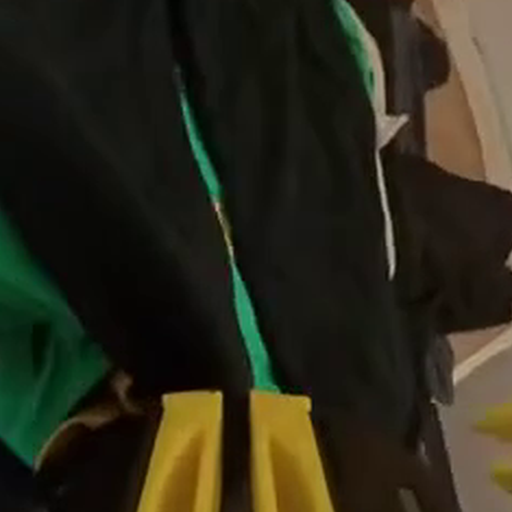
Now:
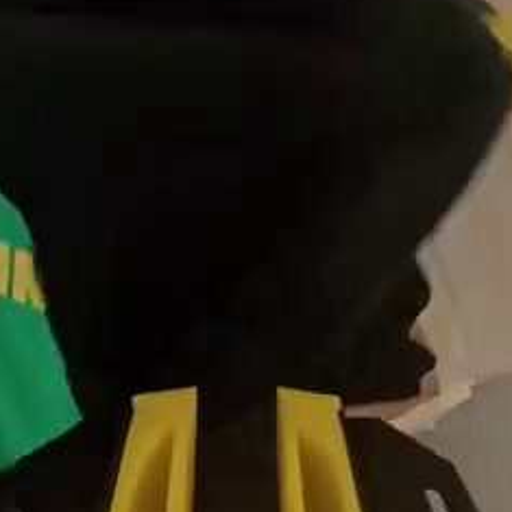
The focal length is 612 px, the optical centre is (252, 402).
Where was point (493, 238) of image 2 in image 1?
out of view
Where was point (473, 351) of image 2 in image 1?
out of view
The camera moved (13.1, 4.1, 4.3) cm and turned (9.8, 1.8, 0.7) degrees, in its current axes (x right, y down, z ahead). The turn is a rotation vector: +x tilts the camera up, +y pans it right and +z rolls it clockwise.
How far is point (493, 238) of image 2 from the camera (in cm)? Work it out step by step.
Same point in image 1: out of view, so can't triangulate
Estimated depth ≈ 103.9 cm
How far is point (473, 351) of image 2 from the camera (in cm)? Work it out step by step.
Same point in image 1: out of view, so can't triangulate
Estimated depth ≈ 111.0 cm
